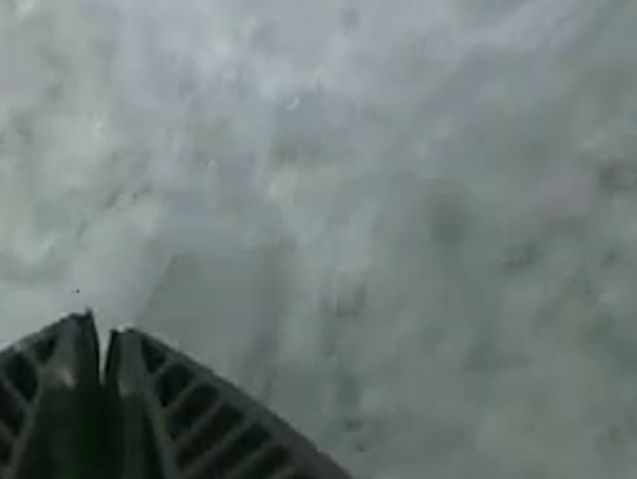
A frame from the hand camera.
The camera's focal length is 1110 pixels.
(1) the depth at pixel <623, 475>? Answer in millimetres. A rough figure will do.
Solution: about 146 mm
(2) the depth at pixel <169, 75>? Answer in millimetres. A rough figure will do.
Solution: about 144 mm
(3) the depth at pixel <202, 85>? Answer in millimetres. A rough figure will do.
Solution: about 144 mm
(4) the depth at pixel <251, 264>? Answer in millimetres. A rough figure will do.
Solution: about 142 mm
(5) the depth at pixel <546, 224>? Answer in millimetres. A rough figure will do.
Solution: about 147 mm
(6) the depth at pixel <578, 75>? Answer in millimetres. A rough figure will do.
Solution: about 150 mm
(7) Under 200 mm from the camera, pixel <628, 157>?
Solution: yes
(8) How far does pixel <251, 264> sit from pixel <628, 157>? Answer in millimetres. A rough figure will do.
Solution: about 50 mm
